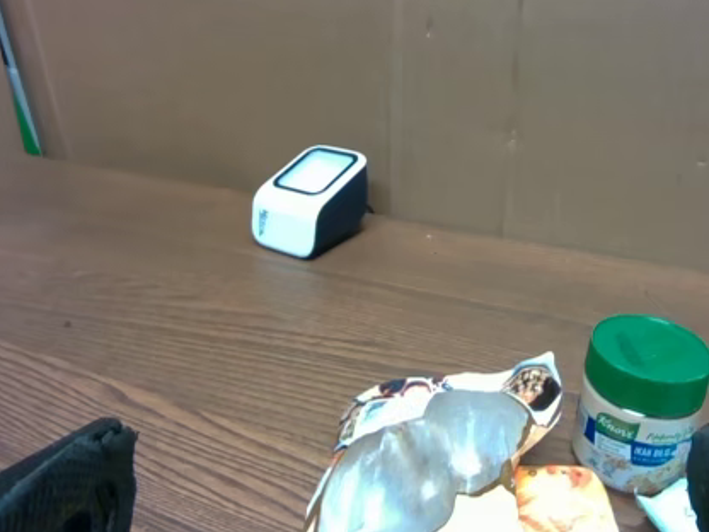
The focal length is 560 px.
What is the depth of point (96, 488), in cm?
8.4
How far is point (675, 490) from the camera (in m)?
0.29
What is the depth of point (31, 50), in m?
0.91
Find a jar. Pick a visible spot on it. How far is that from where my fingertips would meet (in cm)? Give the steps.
Where the fingertips would meet: at (423, 449), depth: about 9.5 cm
Jar: at (646, 360), depth: about 29.7 cm
Ahead = object depth - fingertip depth = 29.7 - 9.5 = 20.2 cm
Right of the fingertips: about 12.0 cm
Down from the fingertips: about 2.7 cm
Straight-line distance = sqrt(ahead^2 + right^2 + down^2) = sqrt(20.2^2 + 12.0^2 + 2.7^2) = 23.7 cm
